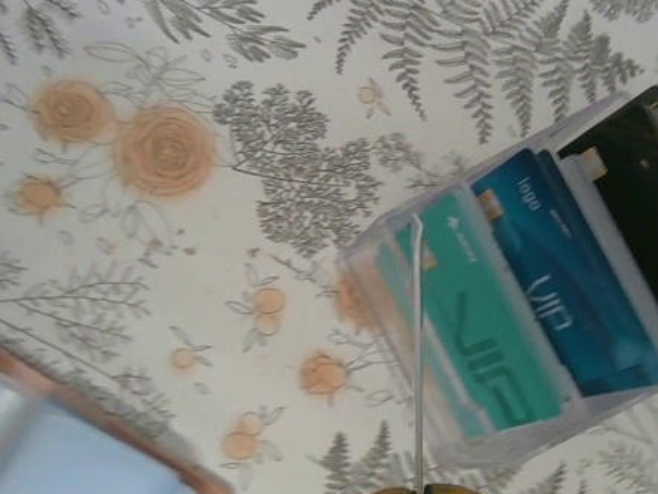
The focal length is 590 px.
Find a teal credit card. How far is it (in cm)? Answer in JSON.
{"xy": [508, 377], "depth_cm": 22.0}
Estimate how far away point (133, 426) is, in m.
0.238
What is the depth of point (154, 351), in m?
0.241
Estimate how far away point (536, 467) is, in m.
0.258
